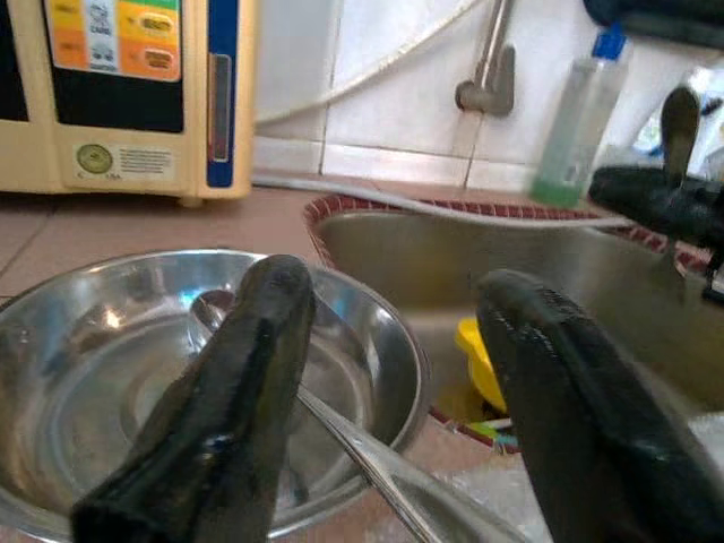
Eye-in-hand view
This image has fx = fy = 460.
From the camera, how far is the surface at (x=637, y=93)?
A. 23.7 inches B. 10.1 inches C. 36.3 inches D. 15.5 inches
A
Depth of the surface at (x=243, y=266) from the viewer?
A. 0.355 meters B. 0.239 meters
B
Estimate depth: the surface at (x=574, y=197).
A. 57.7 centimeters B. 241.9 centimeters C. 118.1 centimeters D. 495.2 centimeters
A
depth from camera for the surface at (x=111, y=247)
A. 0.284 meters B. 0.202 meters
A
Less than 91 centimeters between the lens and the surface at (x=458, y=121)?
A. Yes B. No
A
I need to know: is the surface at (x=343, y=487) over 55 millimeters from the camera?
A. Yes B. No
A
